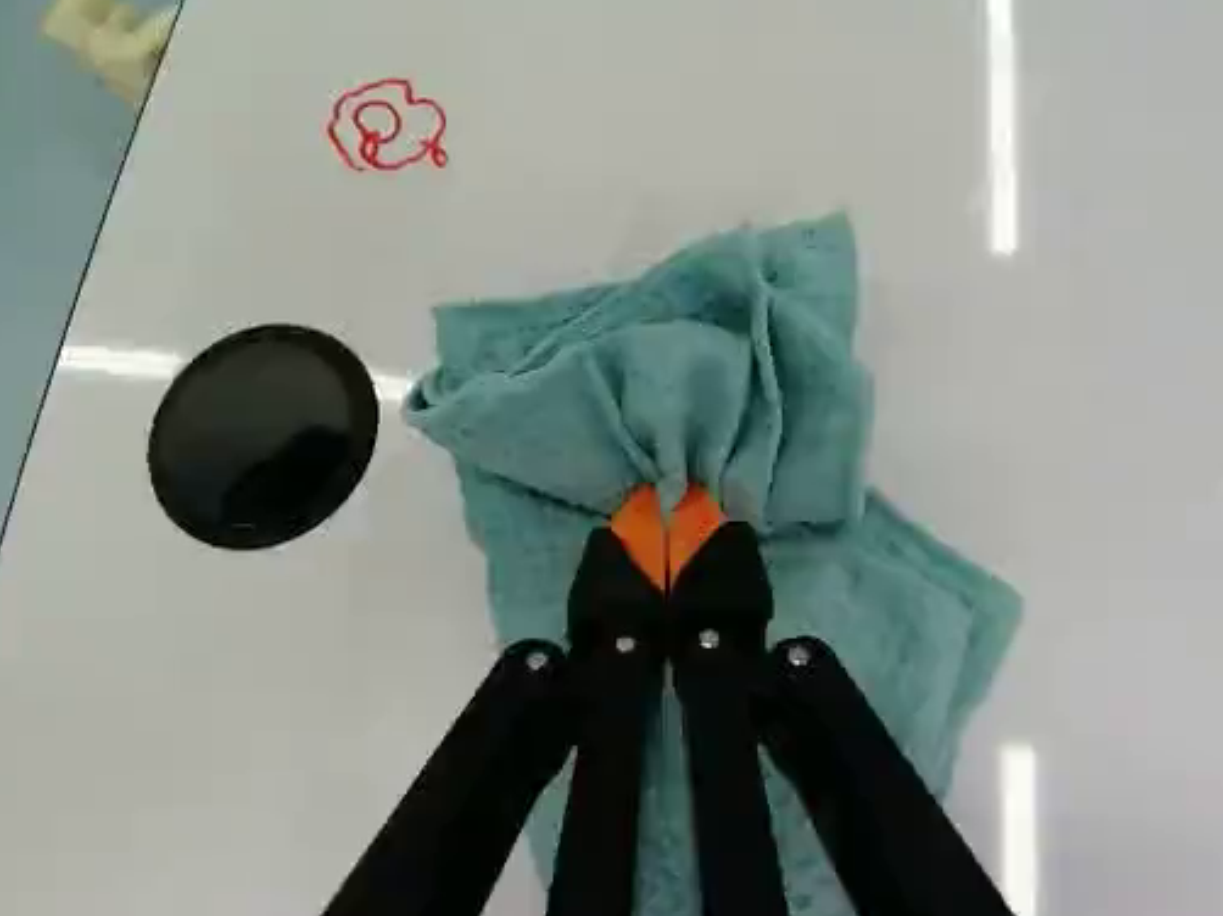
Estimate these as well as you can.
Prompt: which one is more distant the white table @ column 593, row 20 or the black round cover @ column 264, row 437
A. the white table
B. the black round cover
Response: A

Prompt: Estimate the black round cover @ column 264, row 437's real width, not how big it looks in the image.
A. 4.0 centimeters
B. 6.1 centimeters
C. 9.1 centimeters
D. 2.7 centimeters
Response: C

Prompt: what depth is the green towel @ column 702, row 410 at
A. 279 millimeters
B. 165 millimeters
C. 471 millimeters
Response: B

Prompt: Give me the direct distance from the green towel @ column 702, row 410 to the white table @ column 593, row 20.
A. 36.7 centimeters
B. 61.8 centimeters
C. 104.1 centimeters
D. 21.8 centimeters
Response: D

